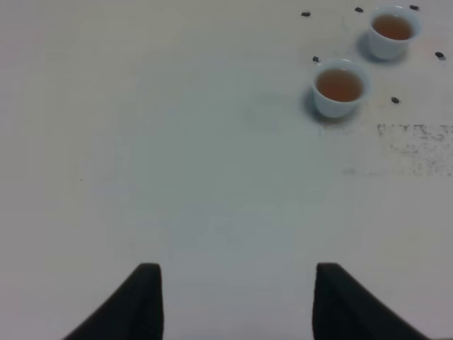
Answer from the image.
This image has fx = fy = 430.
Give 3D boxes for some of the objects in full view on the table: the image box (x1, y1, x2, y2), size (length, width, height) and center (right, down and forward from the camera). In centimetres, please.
white cup: [311, 60, 371, 118], [4.9, 4.6, 3.9], [10.0, -6.6, 38.6] cm

